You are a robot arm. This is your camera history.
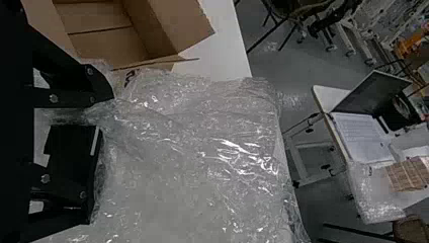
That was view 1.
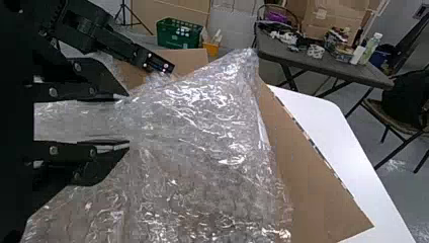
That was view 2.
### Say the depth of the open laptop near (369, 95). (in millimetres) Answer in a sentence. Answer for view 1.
I'd estimate 951 mm.

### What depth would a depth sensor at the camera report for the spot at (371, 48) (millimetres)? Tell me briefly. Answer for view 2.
About 1282 mm.

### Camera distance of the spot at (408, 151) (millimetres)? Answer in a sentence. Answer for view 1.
Its depth is about 1165 mm.

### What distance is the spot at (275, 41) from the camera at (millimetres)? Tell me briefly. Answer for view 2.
Estimated at 1382 mm.

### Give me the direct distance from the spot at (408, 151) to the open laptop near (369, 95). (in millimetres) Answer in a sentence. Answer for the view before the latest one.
I get 497 mm.

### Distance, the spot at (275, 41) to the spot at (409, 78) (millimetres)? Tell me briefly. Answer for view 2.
Looks like 1030 mm.

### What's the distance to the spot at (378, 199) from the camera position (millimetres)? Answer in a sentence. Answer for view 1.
Its depth is about 829 mm.

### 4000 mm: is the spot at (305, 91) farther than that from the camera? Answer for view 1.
No.

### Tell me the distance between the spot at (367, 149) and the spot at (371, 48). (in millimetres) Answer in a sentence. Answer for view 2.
I get 1091 mm.

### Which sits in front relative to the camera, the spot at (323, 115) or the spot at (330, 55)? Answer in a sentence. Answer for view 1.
The spot at (323, 115) sits closer.

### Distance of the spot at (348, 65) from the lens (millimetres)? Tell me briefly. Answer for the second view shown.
Somewhere near 1283 mm.

